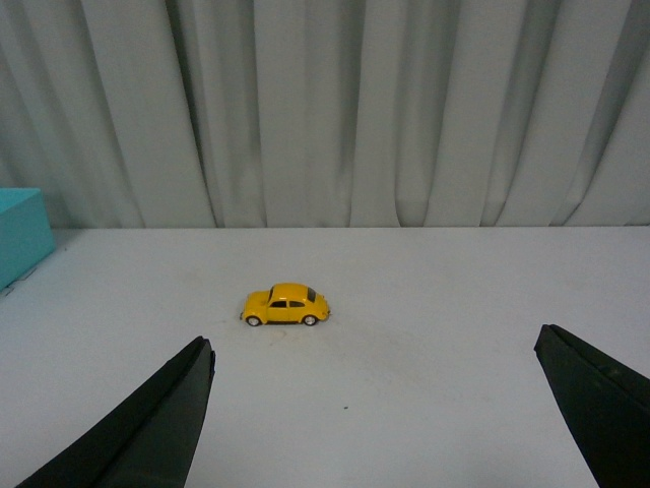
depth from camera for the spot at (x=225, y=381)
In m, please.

Around 0.429 metres.

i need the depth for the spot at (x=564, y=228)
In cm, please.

The camera is 71.7 centimetres from the spot at (x=564, y=228).

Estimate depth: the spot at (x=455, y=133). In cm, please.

Estimated at 58.2 centimetres.

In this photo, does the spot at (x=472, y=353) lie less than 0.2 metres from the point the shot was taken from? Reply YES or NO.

NO

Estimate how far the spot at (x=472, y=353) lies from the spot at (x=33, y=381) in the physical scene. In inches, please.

It comes to 19.1 inches.

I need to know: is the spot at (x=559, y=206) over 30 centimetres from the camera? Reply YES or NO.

YES

